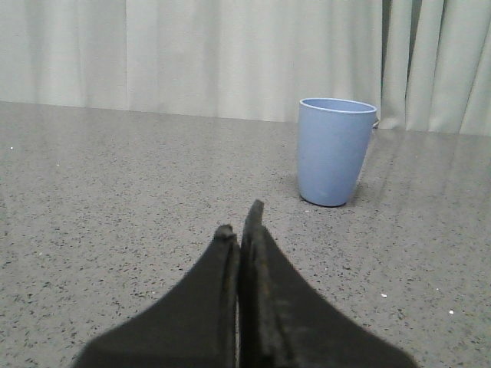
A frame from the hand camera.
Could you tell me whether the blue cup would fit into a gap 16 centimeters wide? Yes
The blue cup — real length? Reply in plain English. close to 12.2 centimeters
